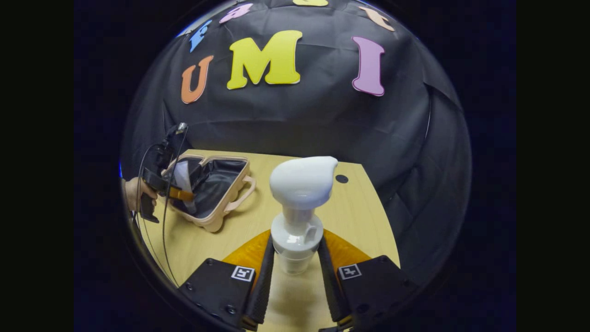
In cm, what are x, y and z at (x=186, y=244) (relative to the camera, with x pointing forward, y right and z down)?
(31.7, -30.3, 21.1)

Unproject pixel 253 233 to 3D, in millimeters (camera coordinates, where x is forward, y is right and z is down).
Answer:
(385, -107, 166)

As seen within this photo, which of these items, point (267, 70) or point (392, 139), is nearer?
point (267, 70)

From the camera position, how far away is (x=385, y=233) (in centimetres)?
38.3

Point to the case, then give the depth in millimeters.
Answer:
(230, 203), 409 millimeters

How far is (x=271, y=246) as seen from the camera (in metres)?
0.111

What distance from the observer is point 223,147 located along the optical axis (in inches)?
30.39

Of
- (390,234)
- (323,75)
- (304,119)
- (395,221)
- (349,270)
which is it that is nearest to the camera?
(349,270)

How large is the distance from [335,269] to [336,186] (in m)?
0.526

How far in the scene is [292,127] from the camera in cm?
66.6

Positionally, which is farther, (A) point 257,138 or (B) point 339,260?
(A) point 257,138

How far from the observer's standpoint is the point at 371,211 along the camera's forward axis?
1.524 feet

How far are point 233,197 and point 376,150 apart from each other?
28.59 inches

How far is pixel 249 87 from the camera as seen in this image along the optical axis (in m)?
0.553

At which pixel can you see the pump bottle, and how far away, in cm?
(299, 203), 7.4 cm

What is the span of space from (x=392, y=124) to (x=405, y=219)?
0.746 metres

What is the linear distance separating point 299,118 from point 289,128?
2.92 inches

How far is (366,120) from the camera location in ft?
1.986

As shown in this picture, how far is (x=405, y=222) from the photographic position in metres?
0.819
